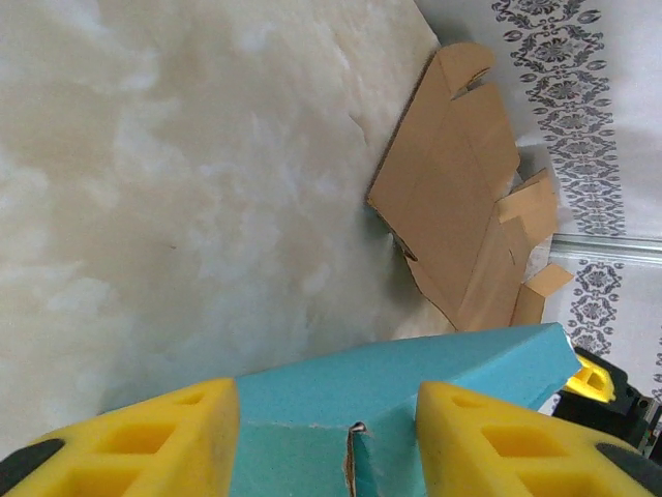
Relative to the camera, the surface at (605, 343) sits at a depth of 71 cm.
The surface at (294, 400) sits 13 cm from the camera.
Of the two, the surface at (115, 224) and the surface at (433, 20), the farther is the surface at (433, 20).
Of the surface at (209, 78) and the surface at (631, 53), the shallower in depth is the surface at (209, 78).
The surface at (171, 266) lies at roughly 18 cm from the camera.
